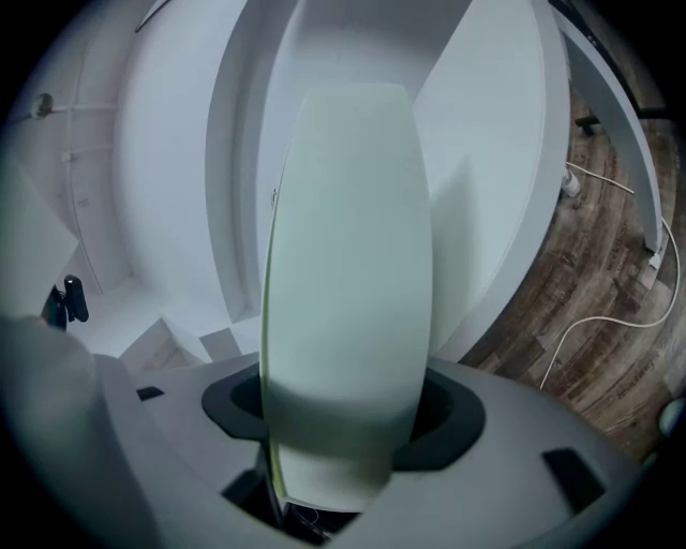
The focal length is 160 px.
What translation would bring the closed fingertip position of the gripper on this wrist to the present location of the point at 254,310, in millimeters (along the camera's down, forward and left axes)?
(204, 860, 573)

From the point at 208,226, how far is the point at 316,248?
81.1 centimetres

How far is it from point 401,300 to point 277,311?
0.186 feet

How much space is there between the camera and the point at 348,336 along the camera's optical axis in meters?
0.068

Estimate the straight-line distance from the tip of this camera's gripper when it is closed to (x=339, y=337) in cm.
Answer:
4.6

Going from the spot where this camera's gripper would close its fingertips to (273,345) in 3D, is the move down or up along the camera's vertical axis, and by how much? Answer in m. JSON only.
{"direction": "up", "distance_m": 0.019}

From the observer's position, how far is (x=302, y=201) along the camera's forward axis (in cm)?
7.7

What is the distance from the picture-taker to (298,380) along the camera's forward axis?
6.5 centimetres

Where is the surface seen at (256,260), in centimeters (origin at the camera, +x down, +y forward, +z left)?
(-6.4, 85.9, 49.3)

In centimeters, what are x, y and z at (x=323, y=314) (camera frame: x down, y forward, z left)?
(1.9, 6.9, 0.9)

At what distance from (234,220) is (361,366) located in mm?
900

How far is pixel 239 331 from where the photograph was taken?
92.5 centimetres

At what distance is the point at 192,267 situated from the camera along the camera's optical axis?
0.762m

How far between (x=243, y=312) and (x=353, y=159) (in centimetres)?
111.6

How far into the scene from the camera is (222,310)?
2.846 ft

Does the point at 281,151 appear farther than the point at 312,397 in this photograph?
Yes

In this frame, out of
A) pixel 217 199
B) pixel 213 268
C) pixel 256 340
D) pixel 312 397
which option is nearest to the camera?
pixel 312 397

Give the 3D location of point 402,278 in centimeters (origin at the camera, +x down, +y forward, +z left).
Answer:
(0.3, 7.3, -2.8)

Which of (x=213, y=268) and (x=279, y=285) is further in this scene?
(x=213, y=268)

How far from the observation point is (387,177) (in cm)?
8.1

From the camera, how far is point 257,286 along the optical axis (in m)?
0.955

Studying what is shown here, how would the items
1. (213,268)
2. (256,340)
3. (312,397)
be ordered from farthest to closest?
(256,340), (213,268), (312,397)

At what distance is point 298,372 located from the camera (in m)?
0.065

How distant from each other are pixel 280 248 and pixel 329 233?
0.080 feet

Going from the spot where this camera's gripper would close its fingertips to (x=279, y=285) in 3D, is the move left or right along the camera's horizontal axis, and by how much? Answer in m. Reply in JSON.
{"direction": "left", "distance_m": 0.022}

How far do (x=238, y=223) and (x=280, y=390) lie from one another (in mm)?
906

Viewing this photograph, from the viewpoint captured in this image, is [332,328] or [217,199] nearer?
[332,328]
